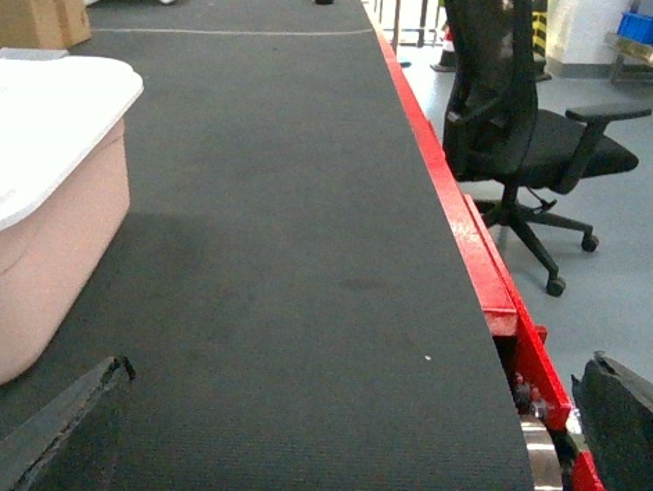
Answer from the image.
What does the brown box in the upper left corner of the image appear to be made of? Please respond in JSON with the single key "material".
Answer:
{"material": "cardboard"}
Say which is more distant from the camera: the spot at pixel (x=404, y=459) or the red rail at (x=458, y=236). Tell me briefly.
Answer:
the red rail at (x=458, y=236)
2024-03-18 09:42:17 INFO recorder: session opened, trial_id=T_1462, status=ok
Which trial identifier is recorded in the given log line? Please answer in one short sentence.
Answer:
The recorded trial identifier is T_1462.
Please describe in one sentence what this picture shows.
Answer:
The picture shows a dark, flat conveyor-like surface with a red edge, a pale pink bin with a white lid and a brown box on the left, and a black office chair standing on a grey floor to the right.
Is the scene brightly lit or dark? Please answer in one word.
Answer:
Bright
